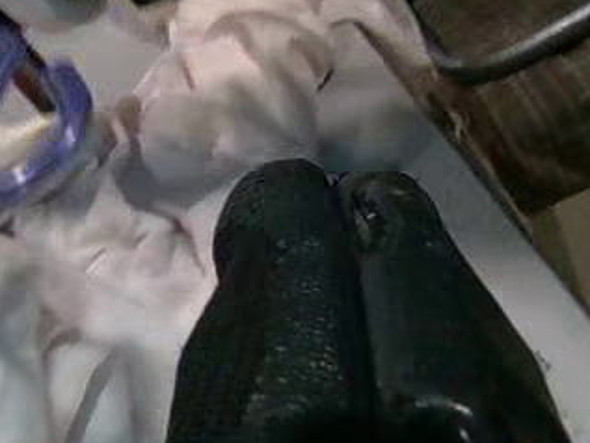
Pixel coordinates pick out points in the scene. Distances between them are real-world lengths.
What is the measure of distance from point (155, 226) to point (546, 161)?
54.8cm

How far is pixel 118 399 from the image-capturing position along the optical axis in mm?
201

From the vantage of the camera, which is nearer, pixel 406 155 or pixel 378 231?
pixel 378 231

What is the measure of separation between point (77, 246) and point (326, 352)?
0.665 ft

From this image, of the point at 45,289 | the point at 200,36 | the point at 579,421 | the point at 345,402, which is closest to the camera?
the point at 345,402

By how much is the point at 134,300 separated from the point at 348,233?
6.30 inches

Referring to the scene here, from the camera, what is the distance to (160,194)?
25.9 cm

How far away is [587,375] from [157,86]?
20.6cm

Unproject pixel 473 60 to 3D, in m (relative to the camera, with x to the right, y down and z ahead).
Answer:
(0.175, -0.160, 0.737)

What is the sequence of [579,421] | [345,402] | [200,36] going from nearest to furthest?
[345,402]
[579,421]
[200,36]

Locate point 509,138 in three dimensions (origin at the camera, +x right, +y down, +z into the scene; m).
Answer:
(0.200, -0.078, 0.709)

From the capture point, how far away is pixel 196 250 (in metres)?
0.243

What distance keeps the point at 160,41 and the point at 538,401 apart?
0.361 m

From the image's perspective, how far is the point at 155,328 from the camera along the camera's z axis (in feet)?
0.725

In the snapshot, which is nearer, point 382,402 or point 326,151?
point 382,402

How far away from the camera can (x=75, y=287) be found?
0.236 meters

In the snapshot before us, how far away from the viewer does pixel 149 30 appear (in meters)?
0.409

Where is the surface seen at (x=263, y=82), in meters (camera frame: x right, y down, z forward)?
(-0.013, -0.054, 0.288)

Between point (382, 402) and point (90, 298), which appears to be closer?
point (382, 402)

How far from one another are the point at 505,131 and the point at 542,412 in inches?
26.60

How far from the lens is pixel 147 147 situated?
0.281 meters

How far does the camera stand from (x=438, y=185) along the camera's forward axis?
245 millimetres

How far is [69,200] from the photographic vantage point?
0.876ft
